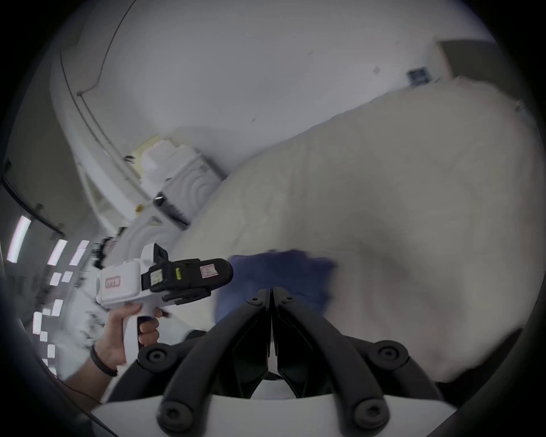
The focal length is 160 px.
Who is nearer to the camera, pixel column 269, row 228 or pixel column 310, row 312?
Pixel column 310, row 312.
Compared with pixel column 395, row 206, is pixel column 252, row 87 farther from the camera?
Yep.
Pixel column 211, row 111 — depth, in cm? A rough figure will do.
114 centimeters.
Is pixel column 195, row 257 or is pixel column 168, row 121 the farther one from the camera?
Pixel column 168, row 121.
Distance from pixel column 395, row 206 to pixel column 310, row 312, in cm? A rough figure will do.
25 centimeters.
